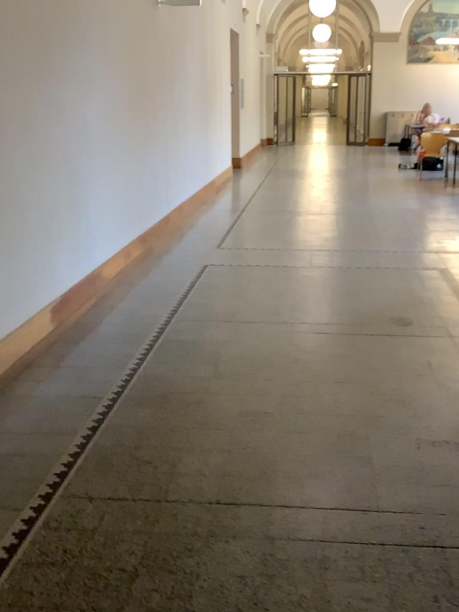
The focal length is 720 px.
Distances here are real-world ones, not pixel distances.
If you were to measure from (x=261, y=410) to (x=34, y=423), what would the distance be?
3.47ft

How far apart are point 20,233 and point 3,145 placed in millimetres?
535

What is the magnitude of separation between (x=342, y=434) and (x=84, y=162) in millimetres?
2701

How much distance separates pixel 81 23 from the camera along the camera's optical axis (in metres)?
4.75

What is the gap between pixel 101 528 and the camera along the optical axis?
2.60m

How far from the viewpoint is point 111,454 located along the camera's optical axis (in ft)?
10.2

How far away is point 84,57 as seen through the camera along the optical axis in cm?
482

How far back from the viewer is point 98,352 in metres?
4.33

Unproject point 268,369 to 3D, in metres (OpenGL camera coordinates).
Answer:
(0.22, -0.35, -4.04)

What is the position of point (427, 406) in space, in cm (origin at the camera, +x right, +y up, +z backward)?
(97, -49, -355)

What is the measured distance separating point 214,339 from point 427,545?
226 centimetres

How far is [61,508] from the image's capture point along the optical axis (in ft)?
8.91

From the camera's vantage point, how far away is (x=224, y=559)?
2435 millimetres

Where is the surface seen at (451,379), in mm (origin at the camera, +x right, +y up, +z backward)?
(1199, -398, -3894)

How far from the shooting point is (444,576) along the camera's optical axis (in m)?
2.31

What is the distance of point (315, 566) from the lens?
7.84 ft
